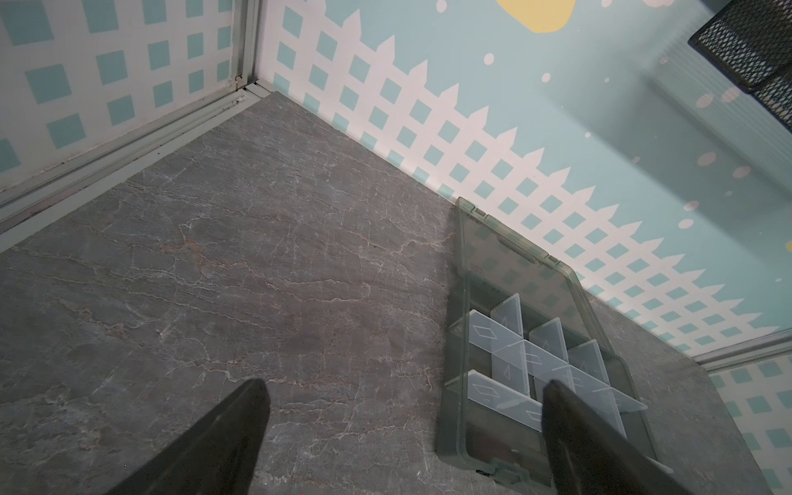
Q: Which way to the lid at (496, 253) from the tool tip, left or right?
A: In the photo, the lid at (496, 253) is found to the right of the gripper.
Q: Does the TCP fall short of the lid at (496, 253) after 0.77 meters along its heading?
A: No.
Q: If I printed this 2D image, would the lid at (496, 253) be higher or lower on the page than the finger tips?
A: The lid at (496, 253) is higher in the 2D image.
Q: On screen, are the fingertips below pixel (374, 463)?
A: No.
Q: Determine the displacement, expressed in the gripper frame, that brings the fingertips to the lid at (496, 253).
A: Measured from the fingertips in the gripper's frame, the lid at (496, 253) lies 0.180 meters right, 0.161 meters down and 0.379 meters forward.
